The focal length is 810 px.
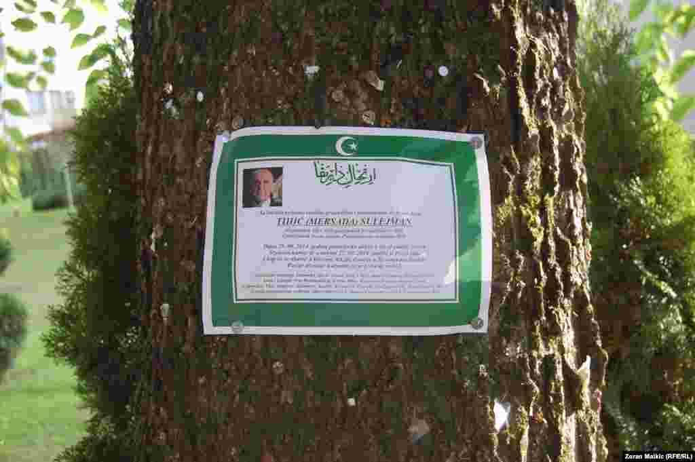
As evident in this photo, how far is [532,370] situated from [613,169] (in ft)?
5.35

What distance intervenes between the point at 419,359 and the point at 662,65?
4582 millimetres

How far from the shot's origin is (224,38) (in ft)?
5.52

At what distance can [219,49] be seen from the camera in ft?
5.53

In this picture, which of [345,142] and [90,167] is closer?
[345,142]

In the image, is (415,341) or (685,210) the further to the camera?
(685,210)

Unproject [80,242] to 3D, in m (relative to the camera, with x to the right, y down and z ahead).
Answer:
(-0.74, 0.03, 2.23)

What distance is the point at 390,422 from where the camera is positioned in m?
1.59

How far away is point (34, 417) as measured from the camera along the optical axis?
20.2ft

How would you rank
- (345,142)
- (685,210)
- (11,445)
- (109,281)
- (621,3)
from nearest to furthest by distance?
(345,142)
(109,281)
(685,210)
(621,3)
(11,445)

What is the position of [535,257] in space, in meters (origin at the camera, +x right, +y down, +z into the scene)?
(0.40, 0.06, 1.74)

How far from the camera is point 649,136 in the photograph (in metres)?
3.12

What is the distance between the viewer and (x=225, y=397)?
164 cm

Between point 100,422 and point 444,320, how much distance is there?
1110 millimetres

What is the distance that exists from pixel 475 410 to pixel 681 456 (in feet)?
5.08

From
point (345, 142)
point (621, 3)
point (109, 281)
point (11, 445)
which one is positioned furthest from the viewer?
point (11, 445)

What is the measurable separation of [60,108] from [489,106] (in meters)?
22.9

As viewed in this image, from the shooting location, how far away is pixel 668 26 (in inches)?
173

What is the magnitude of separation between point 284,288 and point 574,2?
1.05 meters

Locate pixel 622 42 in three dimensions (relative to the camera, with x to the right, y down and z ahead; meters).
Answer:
(1.12, -0.77, 3.30)

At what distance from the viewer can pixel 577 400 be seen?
1.80 meters

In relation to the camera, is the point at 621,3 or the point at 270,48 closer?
the point at 270,48

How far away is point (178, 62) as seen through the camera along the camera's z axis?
174 centimetres
